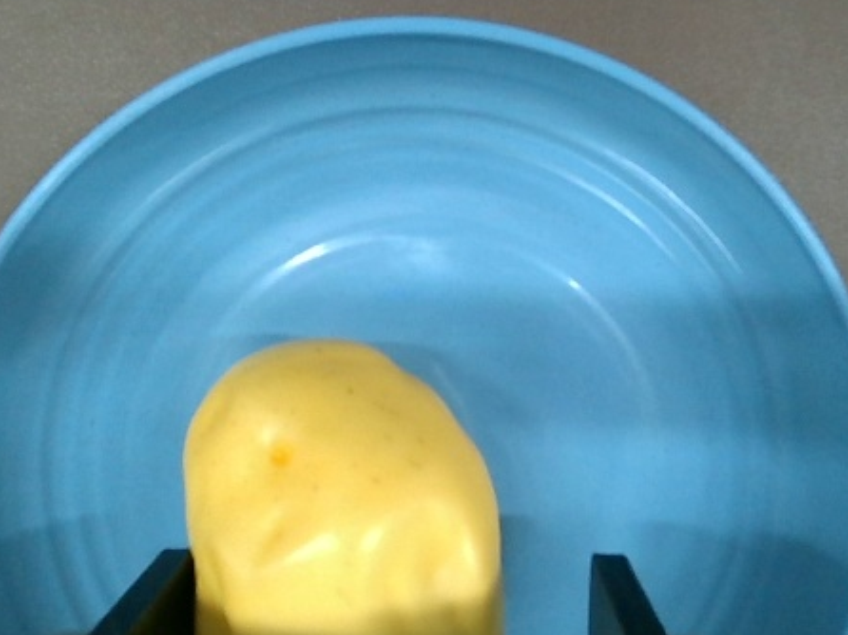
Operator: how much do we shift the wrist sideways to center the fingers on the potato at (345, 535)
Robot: left by 0.7cm
